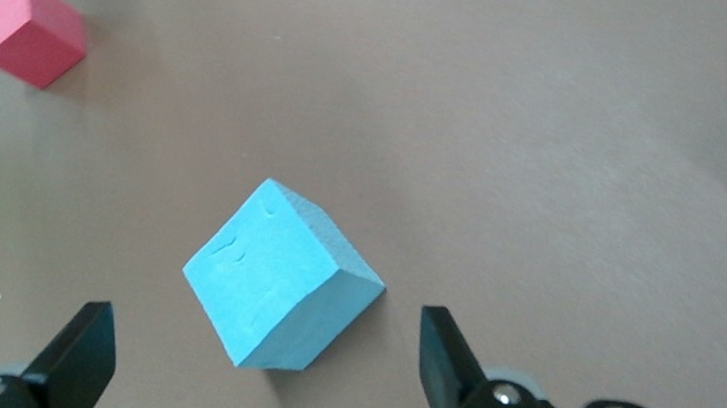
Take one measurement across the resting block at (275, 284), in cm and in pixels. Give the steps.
True span ≈ 8.1 cm
Opposite edges: (221, 231), (332, 341)
Span in the image = √((332 − 221)² + (341 − 231)²) = 156 px
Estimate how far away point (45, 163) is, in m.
0.44
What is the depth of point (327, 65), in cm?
34.2
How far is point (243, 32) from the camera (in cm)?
39.0
